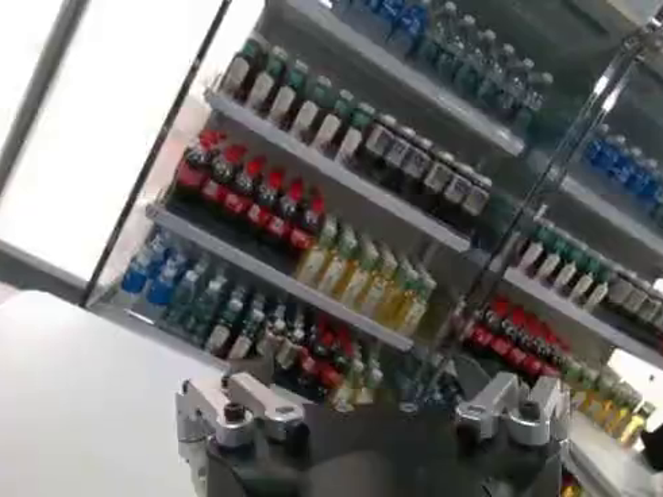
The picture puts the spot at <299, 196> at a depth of 1.38 meters.
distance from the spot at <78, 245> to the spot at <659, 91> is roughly 2.26 meters
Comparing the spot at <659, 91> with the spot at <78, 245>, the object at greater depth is the spot at <78, 245>.
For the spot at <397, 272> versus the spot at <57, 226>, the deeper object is the spot at <57, 226>.
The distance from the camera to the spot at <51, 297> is 0.51 meters.
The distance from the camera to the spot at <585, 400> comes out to 1.53 meters.
